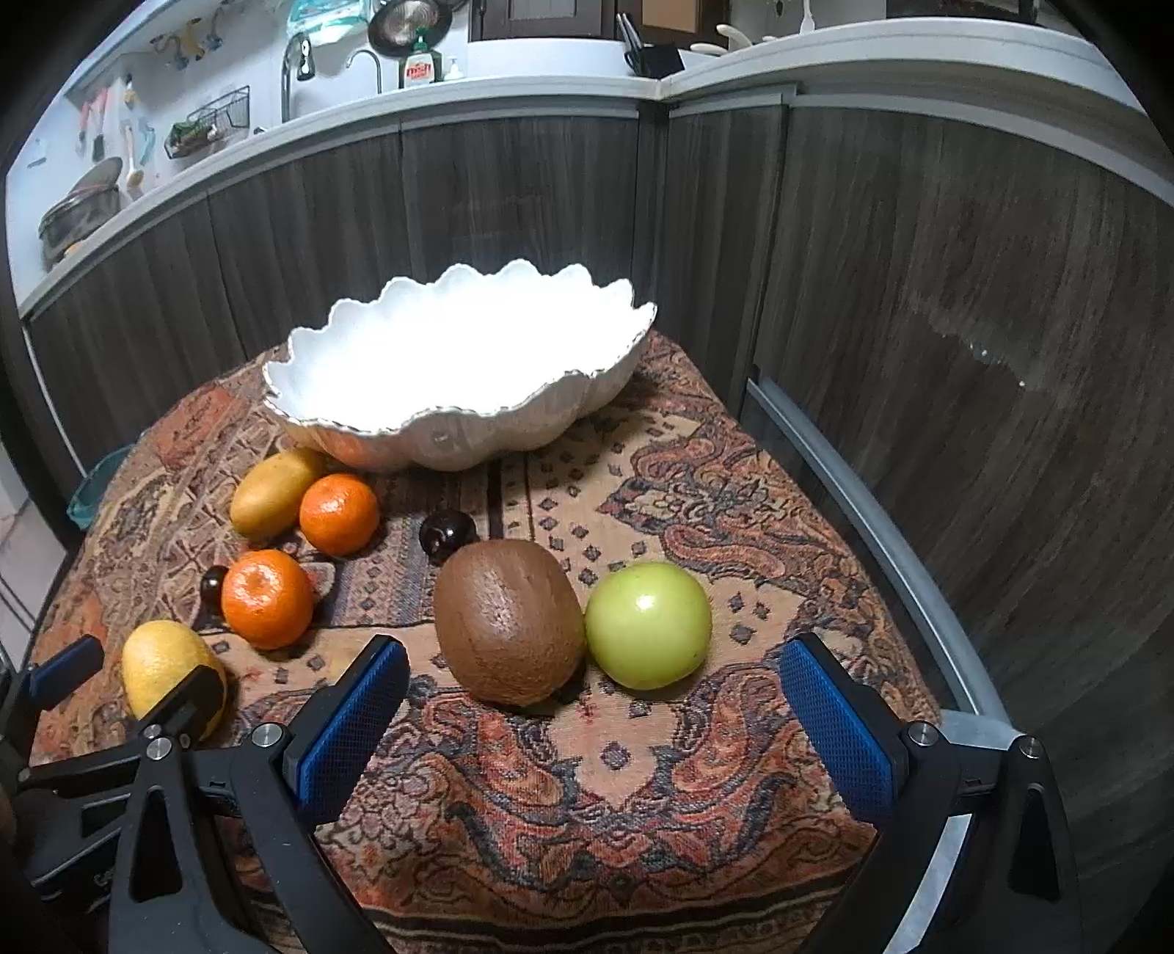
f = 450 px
Question: Give me the direct distance from the green apple at <650, 617> to the brown kiwi at <511, 637>. Measure in m.
Answer: 0.047

Question: Tell me how far into the scene the brown kiwi at <511, 637> sits, measured from the camera. Measure in m.
Answer: 0.140

Question: Tell me how wide the green apple at <650, 617> is. Measure in m.
Answer: 0.046

Question: How far away from the viewer does the white scalloped bowl at <454, 372> sit in m?
Answer: 0.350

